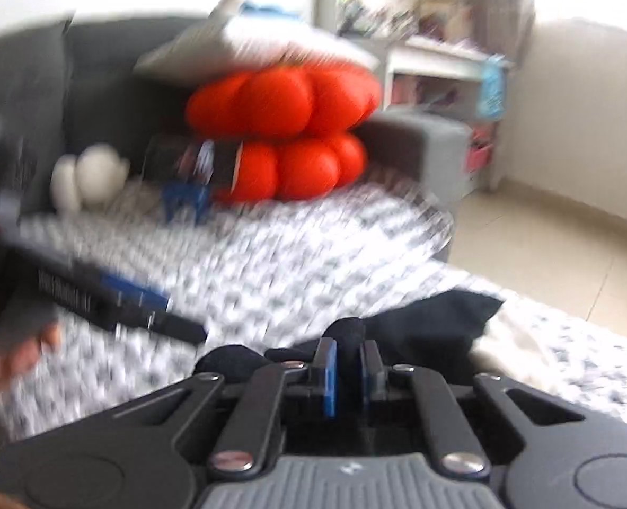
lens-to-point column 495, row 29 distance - 65.4 inches.
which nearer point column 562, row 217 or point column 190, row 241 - Point column 190, row 241.
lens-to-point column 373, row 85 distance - 28.3 inches.
